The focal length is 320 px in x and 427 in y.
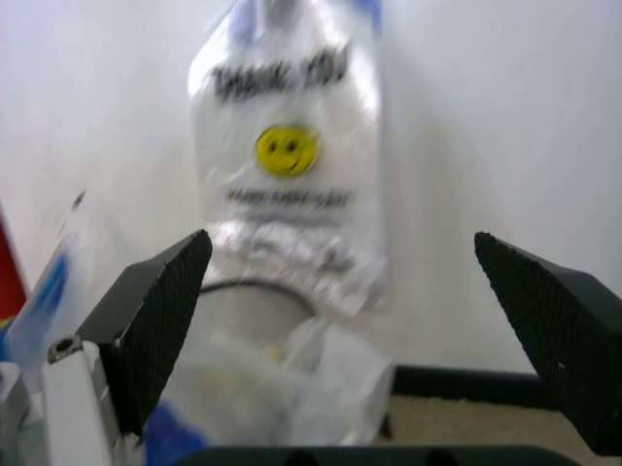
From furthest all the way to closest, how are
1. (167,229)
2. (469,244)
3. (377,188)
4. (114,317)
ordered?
(167,229)
(469,244)
(377,188)
(114,317)

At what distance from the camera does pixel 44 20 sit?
607 mm

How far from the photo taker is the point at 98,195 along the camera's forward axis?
0.681 metres

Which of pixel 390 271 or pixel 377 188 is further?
pixel 390 271

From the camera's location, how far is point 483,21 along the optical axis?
1.430 feet

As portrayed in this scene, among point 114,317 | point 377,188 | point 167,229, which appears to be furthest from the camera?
point 167,229

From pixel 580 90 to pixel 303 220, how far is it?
40.6cm

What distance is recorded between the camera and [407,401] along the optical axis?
597mm

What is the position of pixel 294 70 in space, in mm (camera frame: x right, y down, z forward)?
(-19, -179, 463)

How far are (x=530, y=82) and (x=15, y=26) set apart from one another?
92.3 cm

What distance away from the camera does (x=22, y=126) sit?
0.686 m

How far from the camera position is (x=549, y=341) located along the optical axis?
8.8 centimetres

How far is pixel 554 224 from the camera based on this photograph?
18.77 inches

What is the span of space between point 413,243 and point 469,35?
245mm

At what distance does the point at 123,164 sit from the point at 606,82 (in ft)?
2.649

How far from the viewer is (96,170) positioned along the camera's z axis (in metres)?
0.665

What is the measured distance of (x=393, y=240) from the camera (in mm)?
541

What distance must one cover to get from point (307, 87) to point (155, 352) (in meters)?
0.420

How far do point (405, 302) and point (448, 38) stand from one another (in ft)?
1.060

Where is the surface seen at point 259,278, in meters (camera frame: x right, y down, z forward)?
(-0.080, 0.056, 0.530)

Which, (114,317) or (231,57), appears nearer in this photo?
(114,317)

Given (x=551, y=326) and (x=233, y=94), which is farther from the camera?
(x=233, y=94)

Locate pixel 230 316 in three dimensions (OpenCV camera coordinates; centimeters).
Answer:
(-10.7, 8.7, 44.0)
